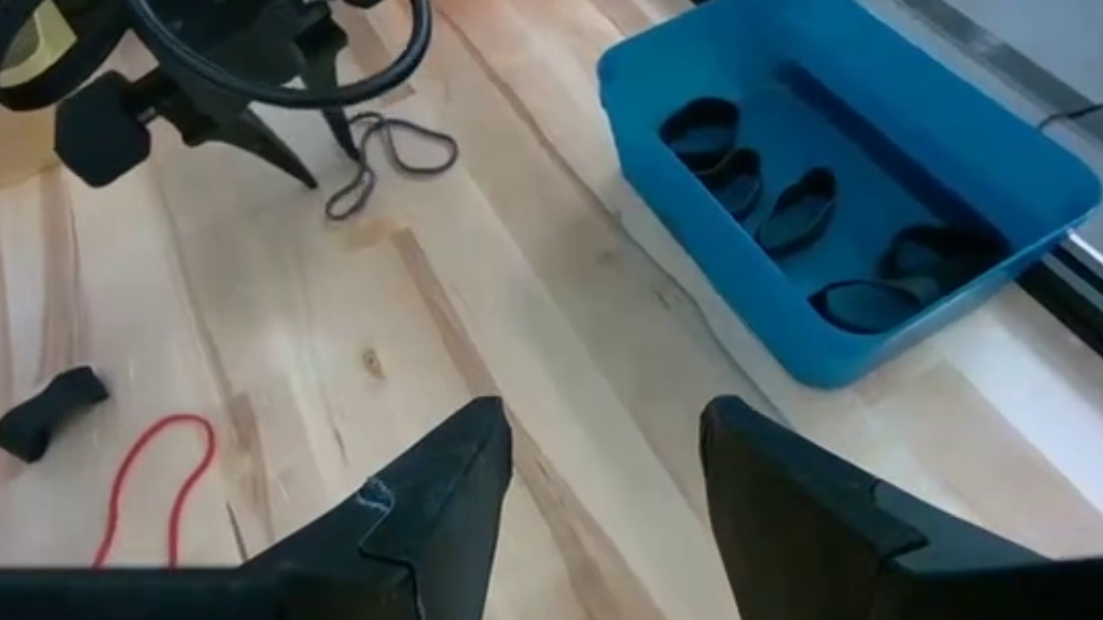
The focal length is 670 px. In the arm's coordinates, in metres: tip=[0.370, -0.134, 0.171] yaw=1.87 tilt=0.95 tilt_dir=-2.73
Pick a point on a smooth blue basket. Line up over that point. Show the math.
Smooth blue basket: at (857, 107)
Going straight down, the gripper lands at: (648, 612)
Gap right in the image ≈ 0.126 m
Gap up in the image ≈ 0.231 m
Image right, in the arm's axes = (cos(yaw), sin(yaw)) = (cos(1.87), sin(1.87)) = (-0.295, 0.956)
Image up, in the arm's axes = (-sin(yaw), cos(yaw)) = (-0.956, -0.295)
Move = gap right × image right + gap up × image up = 0.126 × (-0.295, 0.956) + 0.231 × (-0.956, -0.295) = (-0.258, 0.052) m
Goal = tip + move = (0.370, -0.134) + (-0.258, 0.052) = (0.112, -0.082) m
Distance to move = √((-0.258)² + 0.052²) = 0.263 m
Lined up before the move (within 0.02 m)? 0.263 ≥ 0.02, so no
